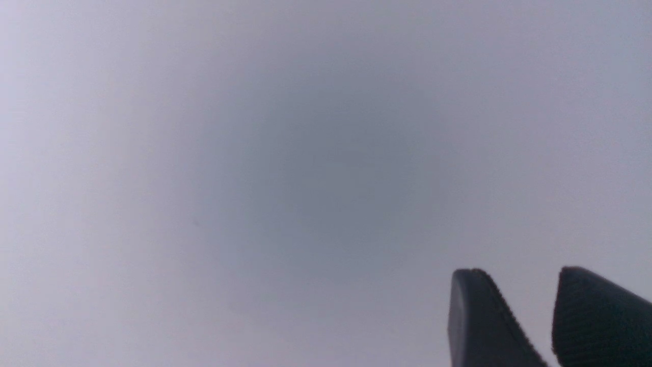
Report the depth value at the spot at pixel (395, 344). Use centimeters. 52.6 centimeters from the camera.
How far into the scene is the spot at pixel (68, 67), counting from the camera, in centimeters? Somewhere near 47.1 centimeters.
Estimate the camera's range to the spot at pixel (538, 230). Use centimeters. 47.8 centimeters or so.
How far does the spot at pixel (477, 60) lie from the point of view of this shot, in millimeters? About 443 millimeters.
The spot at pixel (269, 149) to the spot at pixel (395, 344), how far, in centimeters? They're about 26.1 centimeters apart.
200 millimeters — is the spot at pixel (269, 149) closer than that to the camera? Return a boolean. false
